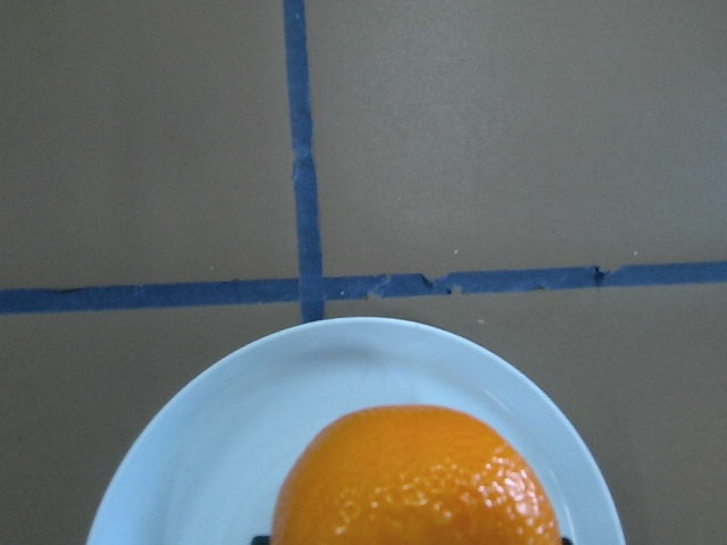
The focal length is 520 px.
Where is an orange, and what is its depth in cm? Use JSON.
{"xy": [404, 474], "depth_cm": 14.3}
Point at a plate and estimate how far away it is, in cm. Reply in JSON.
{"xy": [198, 479], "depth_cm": 19.4}
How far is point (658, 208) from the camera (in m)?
0.243
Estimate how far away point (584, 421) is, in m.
0.220
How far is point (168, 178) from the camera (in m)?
0.223
